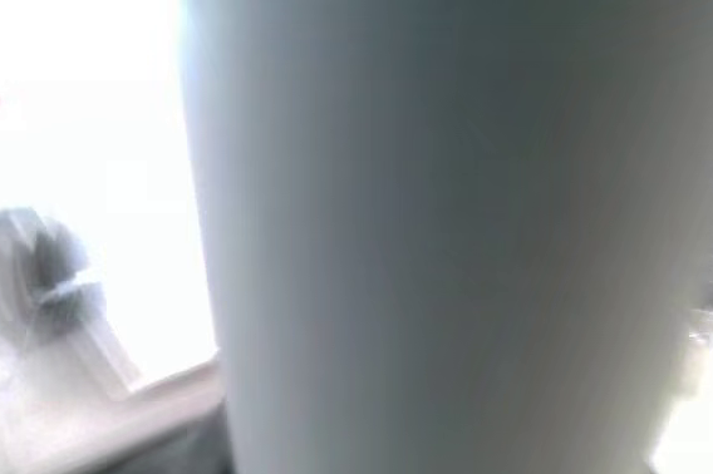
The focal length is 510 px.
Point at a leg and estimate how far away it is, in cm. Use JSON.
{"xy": [447, 301], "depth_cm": 4.6}
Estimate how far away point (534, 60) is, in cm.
3.7
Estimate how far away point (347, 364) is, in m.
0.049
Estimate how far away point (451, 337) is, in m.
0.047
